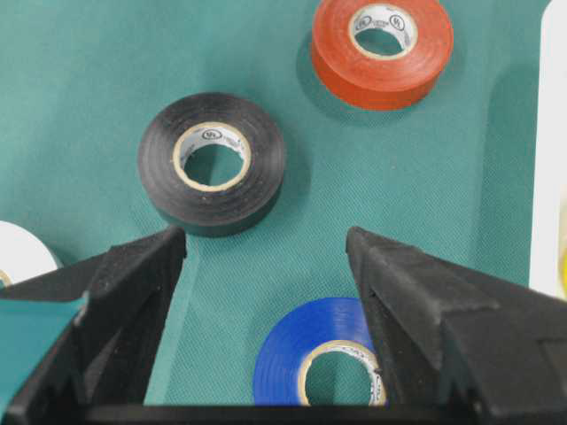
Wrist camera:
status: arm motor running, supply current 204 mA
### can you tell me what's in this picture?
a dark gripper is over a green surface with black, red and blue rolls of tape on it, plus some partly visible white and teal things at the edges.

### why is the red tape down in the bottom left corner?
it's not, it's near the top right

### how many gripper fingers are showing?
two

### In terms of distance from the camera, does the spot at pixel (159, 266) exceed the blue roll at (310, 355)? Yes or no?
no

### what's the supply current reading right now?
204 mA

